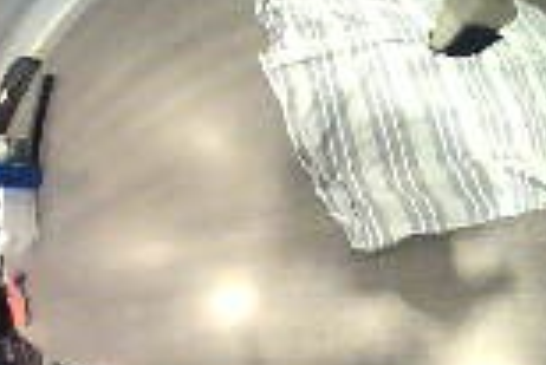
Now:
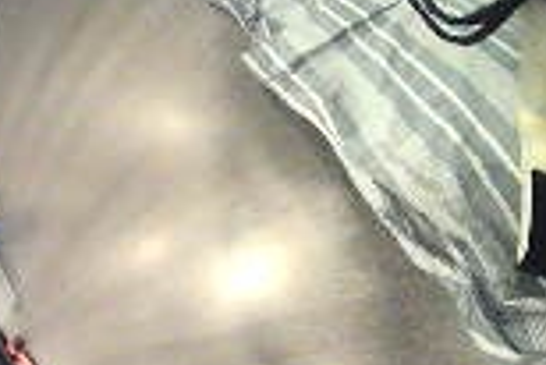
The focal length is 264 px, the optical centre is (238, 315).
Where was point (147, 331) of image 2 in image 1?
[149, 279]
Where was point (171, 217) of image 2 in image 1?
[196, 203]
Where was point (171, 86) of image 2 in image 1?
[224, 124]
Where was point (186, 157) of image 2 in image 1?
[218, 169]
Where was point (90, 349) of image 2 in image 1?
[92, 290]
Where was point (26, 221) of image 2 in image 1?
[78, 176]
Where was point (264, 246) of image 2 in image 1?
[247, 232]
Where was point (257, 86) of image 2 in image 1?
[270, 140]
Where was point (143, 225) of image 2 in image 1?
[176, 202]
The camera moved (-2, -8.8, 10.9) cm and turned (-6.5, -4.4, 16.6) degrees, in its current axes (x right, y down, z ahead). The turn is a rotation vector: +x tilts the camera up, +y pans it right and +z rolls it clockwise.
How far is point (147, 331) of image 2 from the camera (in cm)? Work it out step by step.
Match in image 1: (149, 279)
Lens distortion: small
With the camera's turn undone = (149, 279) rotated by (6.5, 4.4, -16.6) degrees = (159, 274)
Disparity in y = 274 - 331 = -57 px
Pixels from centre = 274 - 315 = -41 px
Depth = (focal length × move down - pixels from centre × move ahead) / disparity = (264 × (-8.8) - (-41) × 10.9) / (-57) = (-2323.2 - (-446.9)) / (-57) = -1876.3 / (-57) = 32.9 cm
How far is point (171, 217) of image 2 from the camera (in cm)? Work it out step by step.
Match in image 1: (196, 203)
Lens distortion: too large to triangulate
Depth ≈ 22.9 cm
